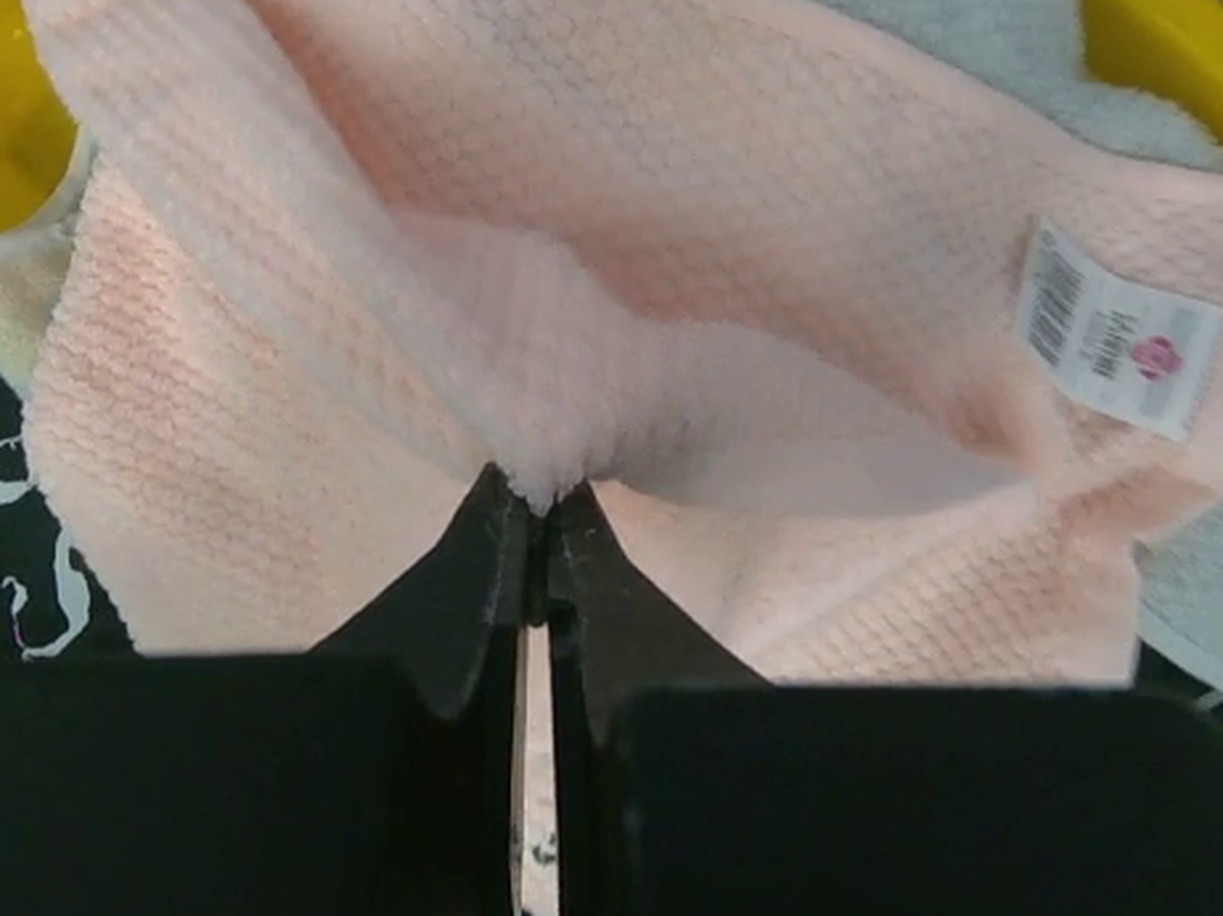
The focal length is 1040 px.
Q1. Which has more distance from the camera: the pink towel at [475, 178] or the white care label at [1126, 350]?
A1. white care label

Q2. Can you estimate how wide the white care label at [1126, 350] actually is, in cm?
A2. 2.8

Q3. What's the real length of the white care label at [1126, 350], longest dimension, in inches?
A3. 1.7

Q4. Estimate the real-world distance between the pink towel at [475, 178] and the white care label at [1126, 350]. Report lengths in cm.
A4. 14.1

